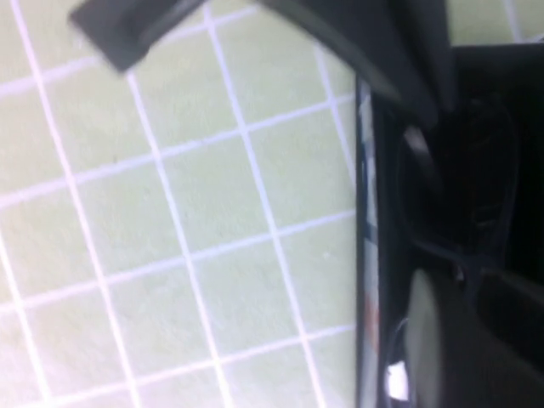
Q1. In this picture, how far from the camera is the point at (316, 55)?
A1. around 21.7cm

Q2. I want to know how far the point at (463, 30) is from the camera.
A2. around 21.1cm

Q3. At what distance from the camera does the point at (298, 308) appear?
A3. around 22.4cm

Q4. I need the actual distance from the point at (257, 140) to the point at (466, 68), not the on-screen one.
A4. around 8.7cm

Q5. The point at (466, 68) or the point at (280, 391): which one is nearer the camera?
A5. the point at (466, 68)

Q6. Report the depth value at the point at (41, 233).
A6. around 23.1cm

